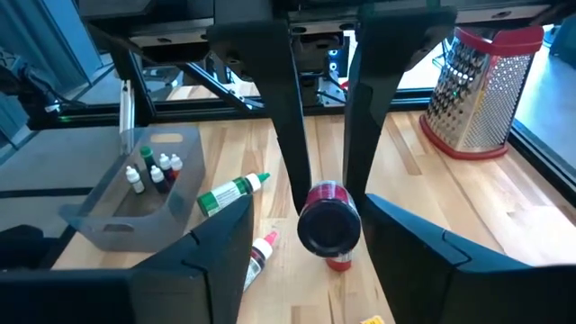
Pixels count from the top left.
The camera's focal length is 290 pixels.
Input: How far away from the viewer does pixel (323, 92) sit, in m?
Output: It's 0.65m away.
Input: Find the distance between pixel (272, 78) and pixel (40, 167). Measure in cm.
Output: Straight line: 253cm.
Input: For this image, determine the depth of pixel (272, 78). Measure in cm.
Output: I'd estimate 11cm.
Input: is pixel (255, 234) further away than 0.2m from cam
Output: yes
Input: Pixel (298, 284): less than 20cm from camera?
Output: no
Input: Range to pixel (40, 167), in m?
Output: It's roughly 1.99m from the lens.
